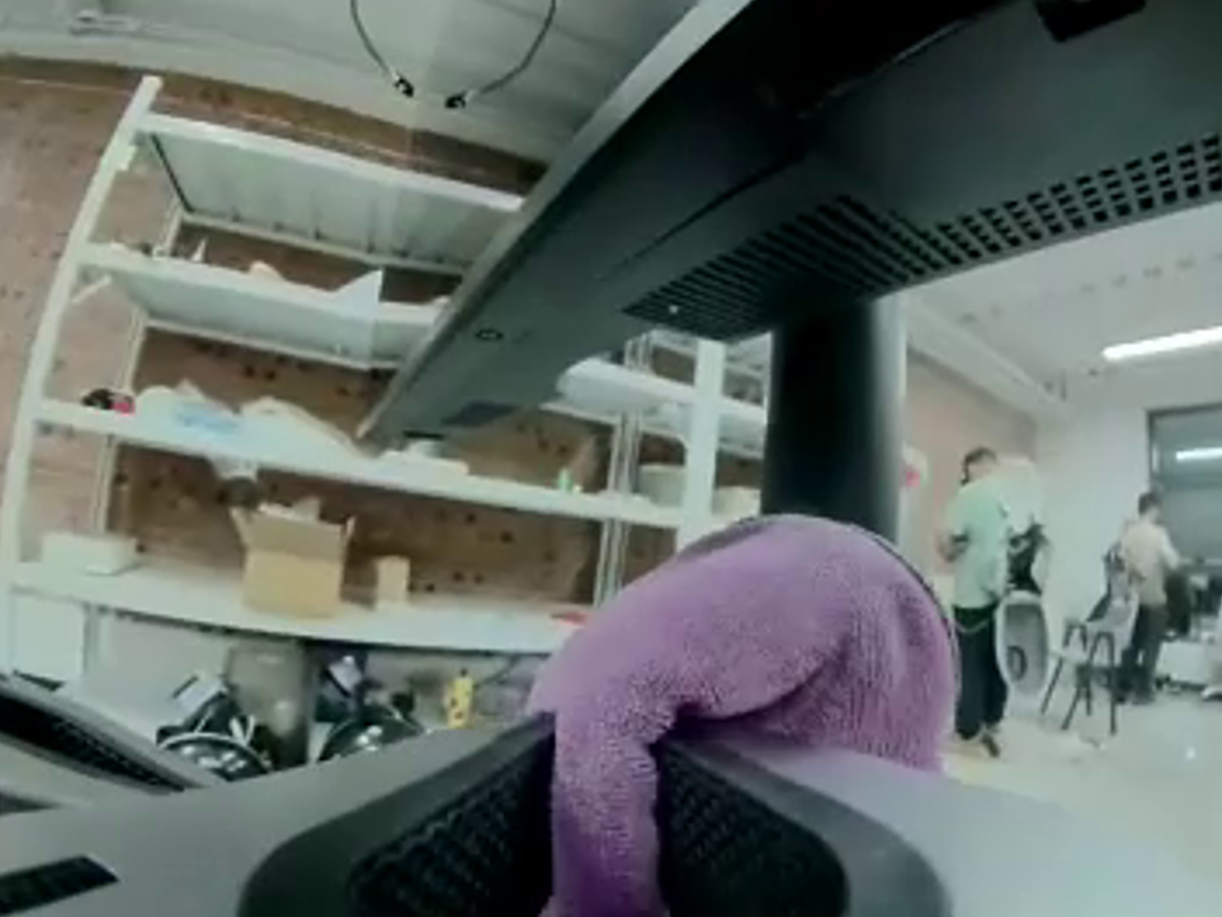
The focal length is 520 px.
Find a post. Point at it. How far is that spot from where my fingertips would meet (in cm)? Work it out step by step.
Where the fingertips would meet: at (584, 703), depth ≈ 10.7 cm
Post: at (841, 369), depth ≈ 17.4 cm
Ahead = object depth - fingertip depth = 17.4 - 10.7 = 6.7 cm
Right of the fingertips ≈ 8.5 cm
Down from the fingertips ≈ -8.3 cm
Distance = √(ahead² + right² + down²) = √(6.7² + 8.5² + (-8.3)²) = 13.6 cm
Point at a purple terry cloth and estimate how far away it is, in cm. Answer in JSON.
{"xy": [786, 633], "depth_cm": 9.6}
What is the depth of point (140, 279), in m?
1.119
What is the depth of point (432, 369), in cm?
23.1
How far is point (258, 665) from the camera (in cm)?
131.7
